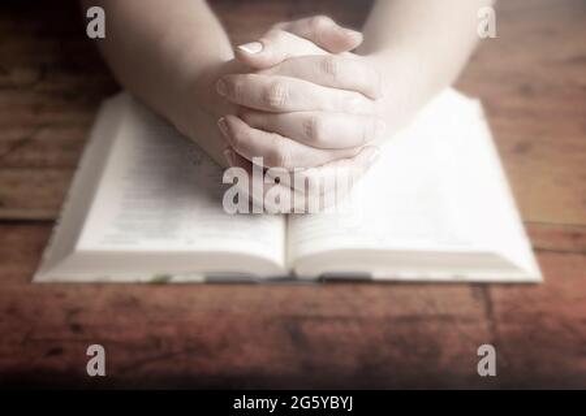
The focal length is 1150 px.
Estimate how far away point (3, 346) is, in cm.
62.9
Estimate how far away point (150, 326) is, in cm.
64.1
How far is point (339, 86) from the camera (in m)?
0.657
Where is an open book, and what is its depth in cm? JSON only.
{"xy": [378, 238], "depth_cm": 65.9}
